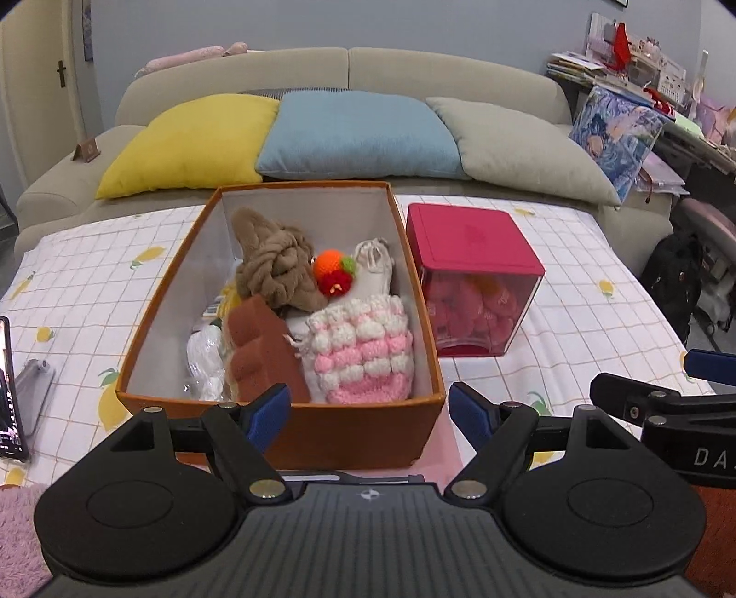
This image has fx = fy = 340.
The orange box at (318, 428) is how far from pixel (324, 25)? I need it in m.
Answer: 1.487 metres
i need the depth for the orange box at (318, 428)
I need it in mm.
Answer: 202 millimetres
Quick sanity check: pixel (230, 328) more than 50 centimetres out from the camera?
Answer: No
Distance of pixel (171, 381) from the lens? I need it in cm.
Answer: 24.9 centimetres
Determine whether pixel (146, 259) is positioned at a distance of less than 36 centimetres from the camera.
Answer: No
